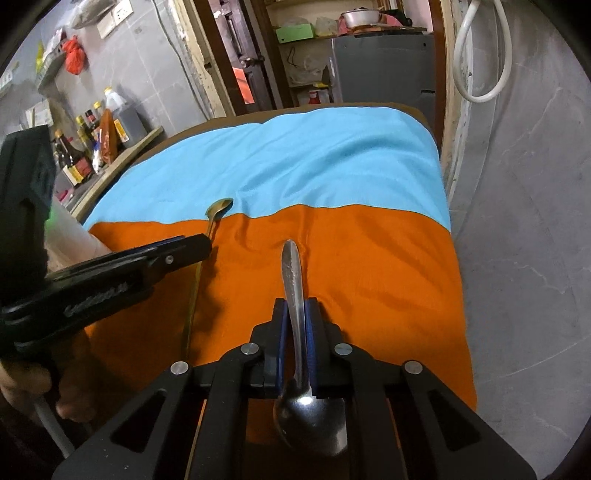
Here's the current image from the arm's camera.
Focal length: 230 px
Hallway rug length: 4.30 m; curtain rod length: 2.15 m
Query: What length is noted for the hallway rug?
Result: 4.30 m
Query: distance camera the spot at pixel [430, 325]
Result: Roughly 99 mm from the viewpoint.
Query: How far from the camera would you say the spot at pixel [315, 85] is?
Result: The spot at pixel [315, 85] sits about 1400 mm away.
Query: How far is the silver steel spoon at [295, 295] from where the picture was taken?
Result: Roughly 123 mm from the viewpoint.
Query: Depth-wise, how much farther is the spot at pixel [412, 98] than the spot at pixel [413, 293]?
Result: The spot at pixel [412, 98] sits 603 mm further back.
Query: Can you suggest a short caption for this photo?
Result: Gripper holding a spoon over colourful fabric
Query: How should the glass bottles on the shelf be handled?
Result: Grip them firmly around the body and keep them upright so they don't spill or break.
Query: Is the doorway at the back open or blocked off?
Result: It is open, showing shelves and a grey appliance in the space beyond.
